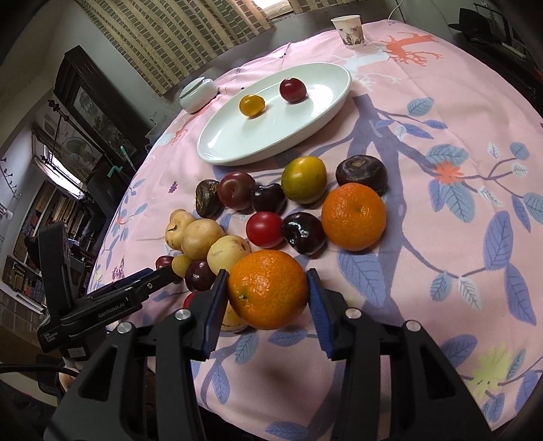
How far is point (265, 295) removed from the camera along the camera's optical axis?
93 millimetres

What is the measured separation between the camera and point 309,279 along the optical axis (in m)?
0.106

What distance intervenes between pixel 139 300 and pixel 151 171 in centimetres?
42.9

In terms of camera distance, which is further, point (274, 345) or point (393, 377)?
point (274, 345)

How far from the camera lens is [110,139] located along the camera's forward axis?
135.9cm

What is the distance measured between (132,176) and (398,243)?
2091mm

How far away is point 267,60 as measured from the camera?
0.529 metres

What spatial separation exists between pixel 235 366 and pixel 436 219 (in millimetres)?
173

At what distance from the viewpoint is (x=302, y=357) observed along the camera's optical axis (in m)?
0.106

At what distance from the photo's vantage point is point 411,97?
17.5cm

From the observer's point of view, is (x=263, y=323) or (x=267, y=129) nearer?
(x=263, y=323)

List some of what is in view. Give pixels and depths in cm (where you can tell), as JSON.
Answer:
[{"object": "yellow-orange fruit", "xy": [251, 105], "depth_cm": 29.8}, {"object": "paper cup", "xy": [350, 26]}, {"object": "dark red plum", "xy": [293, 89], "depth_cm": 26.0}, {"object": "white oval plate", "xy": [325, 108]}, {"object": "lidded white bowl", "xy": [198, 94], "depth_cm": 54.0}]

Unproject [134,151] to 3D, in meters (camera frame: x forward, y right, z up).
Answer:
(1.447, -1.157, 0.606)

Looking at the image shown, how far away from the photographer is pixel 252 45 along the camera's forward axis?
0.893 m

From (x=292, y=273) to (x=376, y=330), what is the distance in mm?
50

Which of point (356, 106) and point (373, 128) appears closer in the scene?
point (373, 128)

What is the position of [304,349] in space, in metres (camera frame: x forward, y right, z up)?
(0.109, 0.022, -0.078)

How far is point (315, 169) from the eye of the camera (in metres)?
0.159
